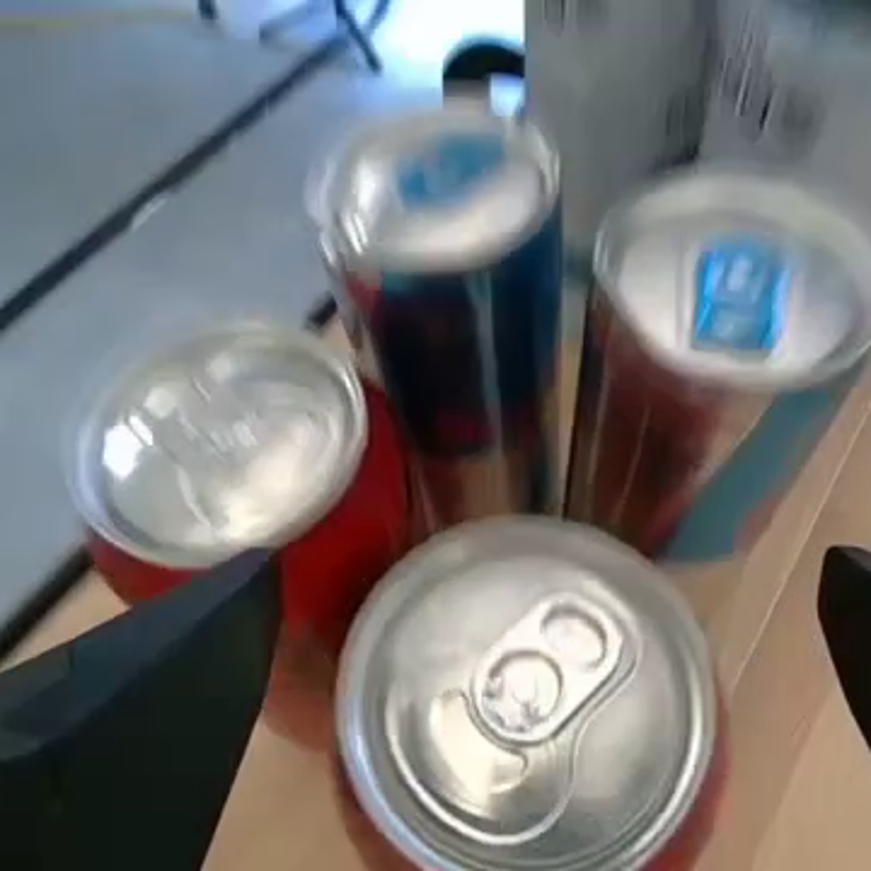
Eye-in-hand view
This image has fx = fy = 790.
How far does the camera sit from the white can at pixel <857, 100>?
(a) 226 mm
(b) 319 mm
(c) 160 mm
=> (c) 160 mm
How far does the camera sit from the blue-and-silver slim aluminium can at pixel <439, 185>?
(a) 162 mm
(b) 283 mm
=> (a) 162 mm
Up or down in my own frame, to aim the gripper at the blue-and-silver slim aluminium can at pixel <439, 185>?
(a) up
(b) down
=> (a) up
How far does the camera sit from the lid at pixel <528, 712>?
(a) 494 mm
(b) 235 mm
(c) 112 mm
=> (c) 112 mm
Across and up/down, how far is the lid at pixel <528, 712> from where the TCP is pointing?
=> Left 2 mm, then down 19 mm.
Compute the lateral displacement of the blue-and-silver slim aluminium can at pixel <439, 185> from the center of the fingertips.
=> Left 17 mm.
